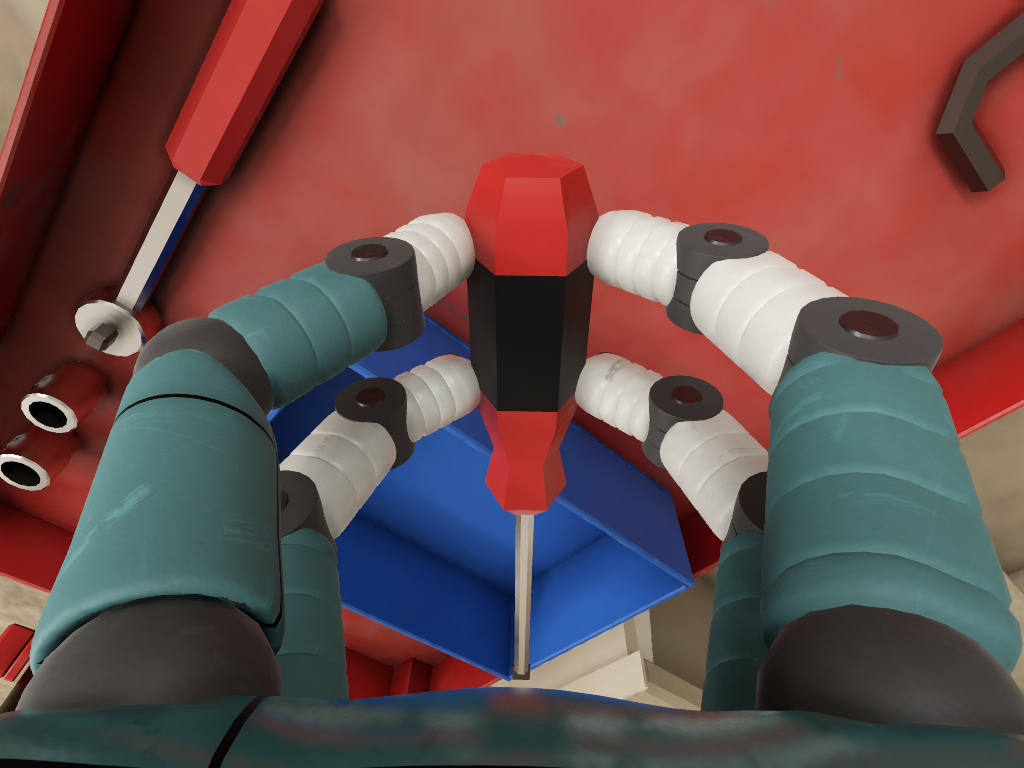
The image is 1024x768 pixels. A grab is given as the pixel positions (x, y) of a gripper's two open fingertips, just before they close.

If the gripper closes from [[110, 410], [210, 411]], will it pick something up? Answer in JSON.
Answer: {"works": false, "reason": "finger_hits_object"}

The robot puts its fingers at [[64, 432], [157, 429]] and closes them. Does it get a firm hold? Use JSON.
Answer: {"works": false, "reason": "misses"}

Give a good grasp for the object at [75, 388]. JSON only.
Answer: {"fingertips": [[34, 356], [119, 412]]}

